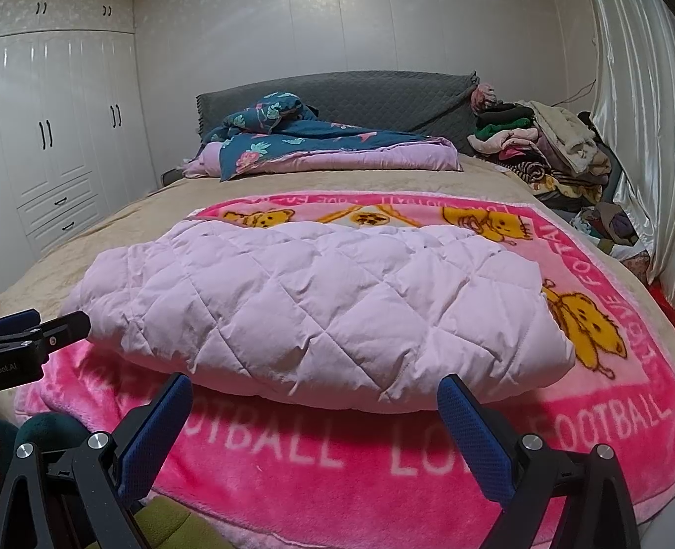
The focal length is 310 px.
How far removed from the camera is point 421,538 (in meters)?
0.16

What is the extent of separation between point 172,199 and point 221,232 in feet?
3.34

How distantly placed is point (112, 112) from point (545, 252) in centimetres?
303.8

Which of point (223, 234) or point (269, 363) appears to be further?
point (223, 234)

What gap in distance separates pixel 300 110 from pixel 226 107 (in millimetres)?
856

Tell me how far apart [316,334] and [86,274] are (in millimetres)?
320

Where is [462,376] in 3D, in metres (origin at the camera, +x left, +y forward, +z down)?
(-0.098, 0.210, 0.077)

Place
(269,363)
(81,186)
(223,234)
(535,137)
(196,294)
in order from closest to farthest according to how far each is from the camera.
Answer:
(269,363) → (196,294) → (223,234) → (535,137) → (81,186)

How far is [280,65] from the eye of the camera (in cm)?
197.3

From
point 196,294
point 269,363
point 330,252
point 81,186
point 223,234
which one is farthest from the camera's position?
point 81,186

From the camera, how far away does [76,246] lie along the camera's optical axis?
83.1cm

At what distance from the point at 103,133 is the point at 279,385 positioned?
9.087 ft

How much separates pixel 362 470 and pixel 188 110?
2908 mm

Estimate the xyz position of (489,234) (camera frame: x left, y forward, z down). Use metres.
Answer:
(-0.339, 0.612, -0.091)

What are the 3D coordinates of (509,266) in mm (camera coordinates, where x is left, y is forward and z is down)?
(-176, 274, -11)

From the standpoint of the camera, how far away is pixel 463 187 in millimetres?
1030

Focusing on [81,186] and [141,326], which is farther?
[81,186]

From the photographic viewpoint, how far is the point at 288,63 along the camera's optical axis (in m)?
1.96

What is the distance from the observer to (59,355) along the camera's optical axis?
302 mm

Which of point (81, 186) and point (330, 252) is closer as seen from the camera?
point (330, 252)

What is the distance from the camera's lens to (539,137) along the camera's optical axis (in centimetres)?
136.8

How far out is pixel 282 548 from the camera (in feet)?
0.54

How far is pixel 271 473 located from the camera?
217 mm
